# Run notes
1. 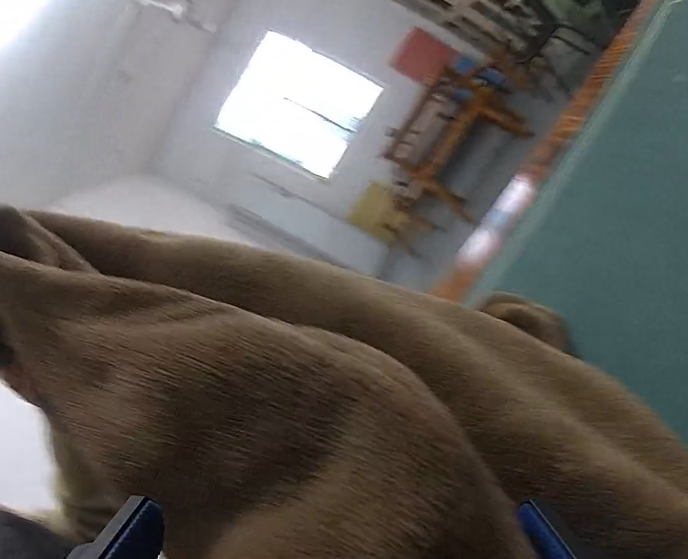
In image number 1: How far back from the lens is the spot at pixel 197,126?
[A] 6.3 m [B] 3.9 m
B
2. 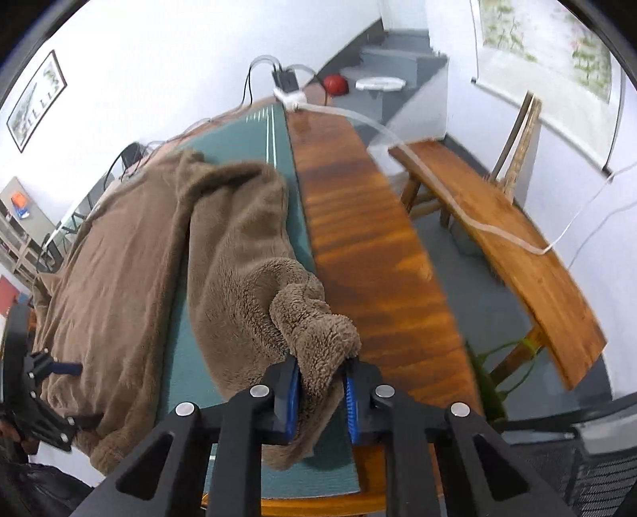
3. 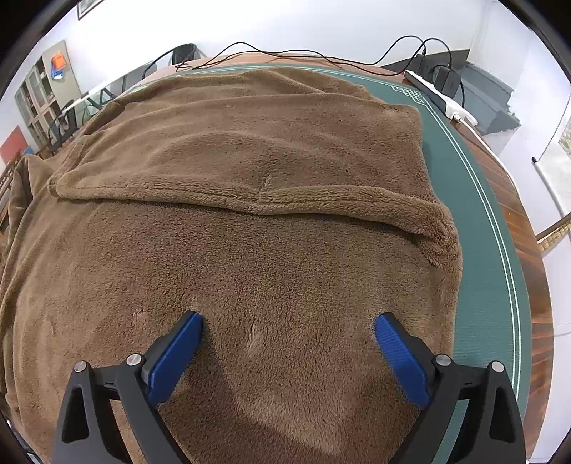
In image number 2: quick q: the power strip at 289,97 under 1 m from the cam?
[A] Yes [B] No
A
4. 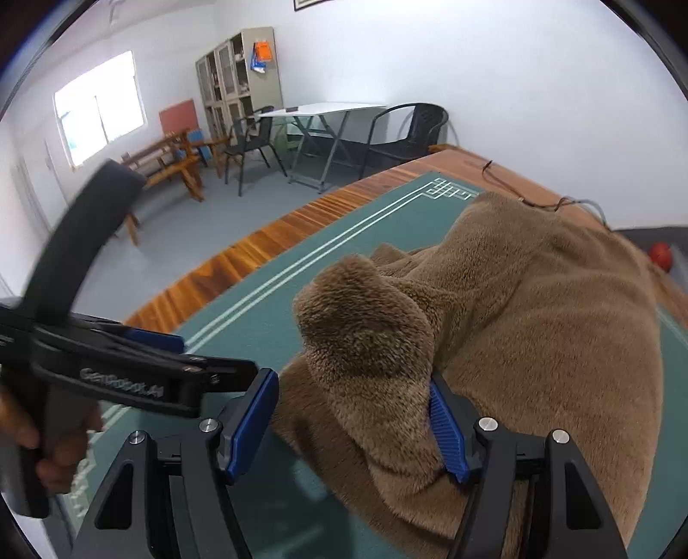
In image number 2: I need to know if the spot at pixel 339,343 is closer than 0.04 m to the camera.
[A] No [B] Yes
A
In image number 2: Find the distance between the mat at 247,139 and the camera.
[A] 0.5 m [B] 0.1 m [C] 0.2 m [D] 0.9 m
A
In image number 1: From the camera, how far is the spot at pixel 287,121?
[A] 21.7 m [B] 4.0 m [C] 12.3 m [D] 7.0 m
B
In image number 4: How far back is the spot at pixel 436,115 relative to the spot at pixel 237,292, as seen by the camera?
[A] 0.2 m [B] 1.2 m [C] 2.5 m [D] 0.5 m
B
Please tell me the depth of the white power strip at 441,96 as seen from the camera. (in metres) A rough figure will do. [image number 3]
0.3 m.
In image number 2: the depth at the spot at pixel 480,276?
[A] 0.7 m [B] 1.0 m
B
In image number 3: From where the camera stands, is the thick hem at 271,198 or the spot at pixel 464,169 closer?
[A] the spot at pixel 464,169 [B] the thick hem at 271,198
B
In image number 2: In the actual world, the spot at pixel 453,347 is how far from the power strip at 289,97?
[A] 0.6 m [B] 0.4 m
A
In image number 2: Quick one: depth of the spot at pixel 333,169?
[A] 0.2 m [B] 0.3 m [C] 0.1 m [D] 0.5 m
B
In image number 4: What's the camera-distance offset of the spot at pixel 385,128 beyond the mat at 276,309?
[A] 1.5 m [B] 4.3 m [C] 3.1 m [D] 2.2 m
A
